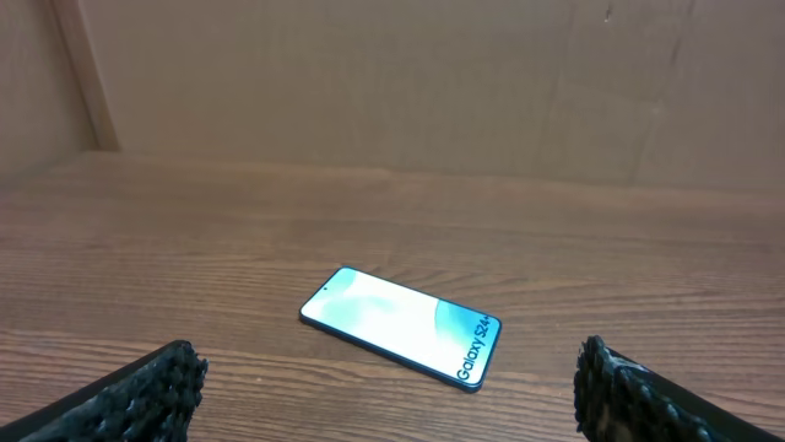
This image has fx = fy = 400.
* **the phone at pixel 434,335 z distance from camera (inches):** 12.3
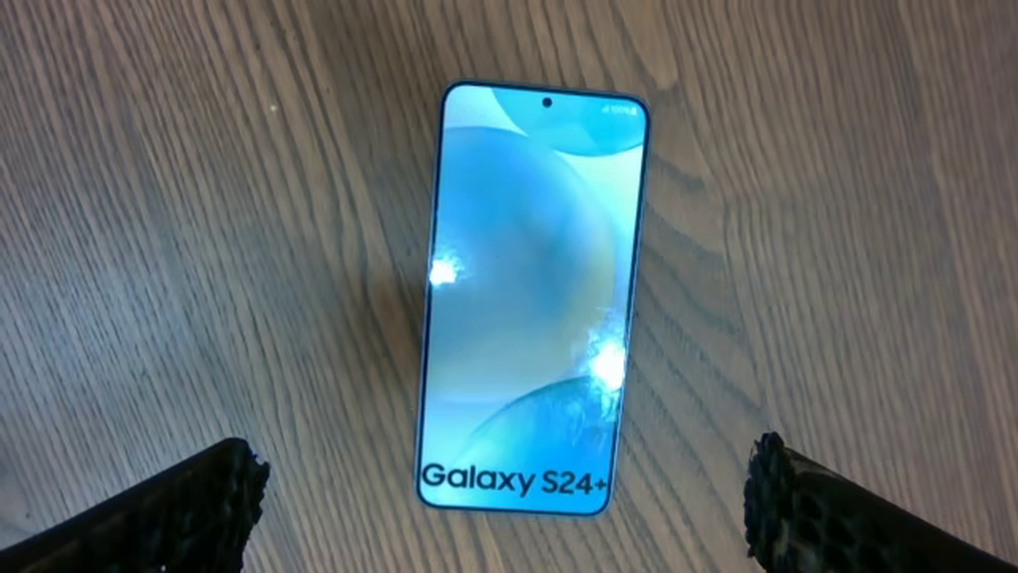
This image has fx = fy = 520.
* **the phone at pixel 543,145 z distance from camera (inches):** 7.2
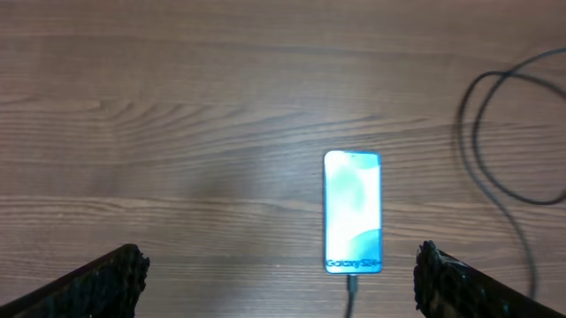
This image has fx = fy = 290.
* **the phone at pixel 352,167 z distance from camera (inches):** 15.0
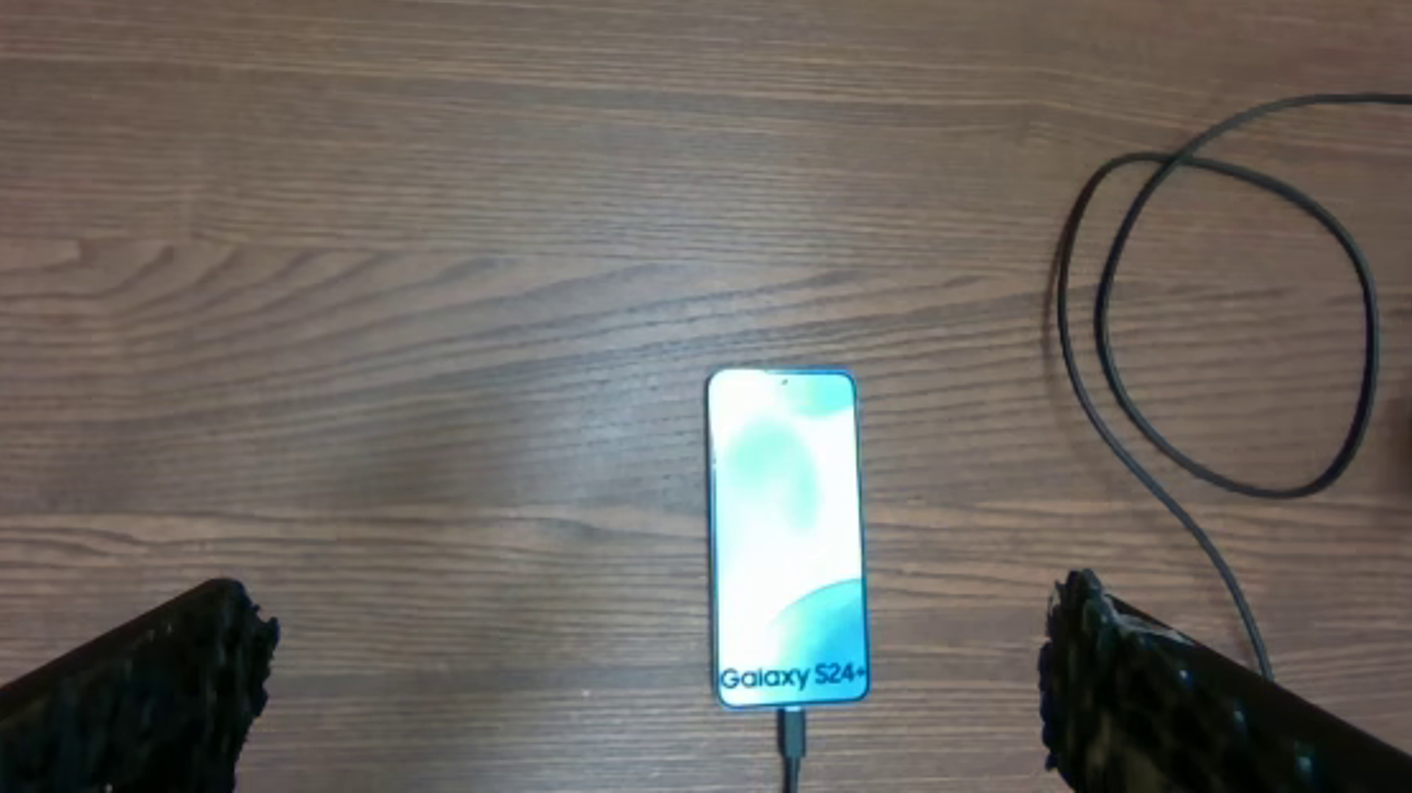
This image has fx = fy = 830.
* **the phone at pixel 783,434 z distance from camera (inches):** 16.0
